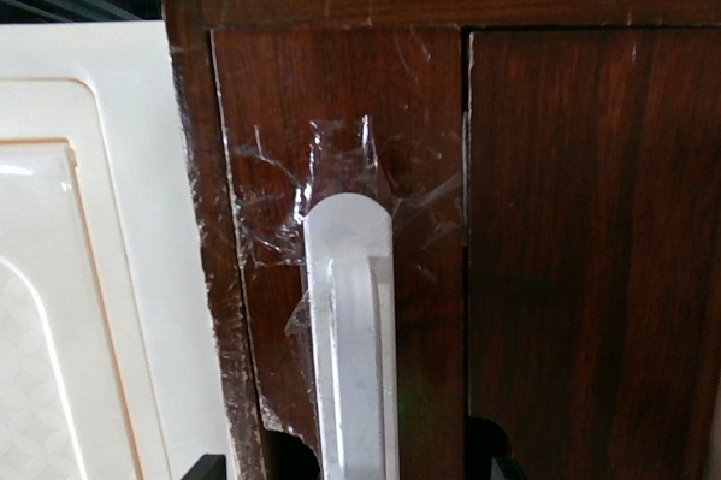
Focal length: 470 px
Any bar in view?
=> Yes.
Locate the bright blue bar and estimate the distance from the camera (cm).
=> I can't answer that: there isn't a bright blue bar in the photo.
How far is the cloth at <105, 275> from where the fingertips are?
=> I can't find the cloth in this picture.
